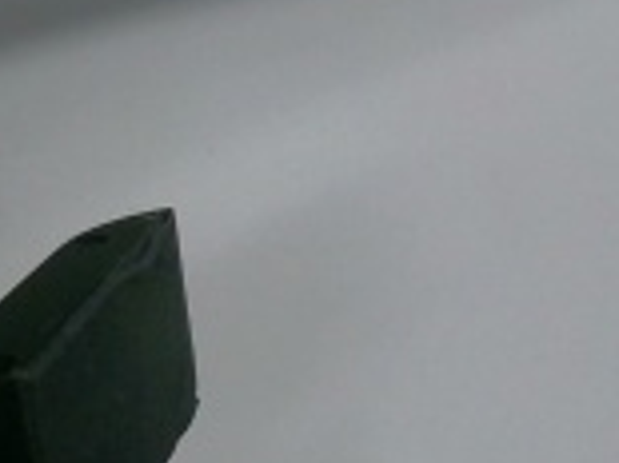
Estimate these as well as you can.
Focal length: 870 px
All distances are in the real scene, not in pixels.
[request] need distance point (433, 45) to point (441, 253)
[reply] 2.7 inches
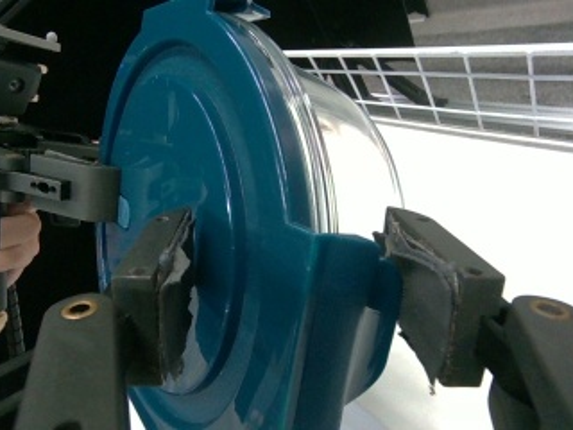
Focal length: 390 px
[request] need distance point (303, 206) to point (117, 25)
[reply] 46.3 inches
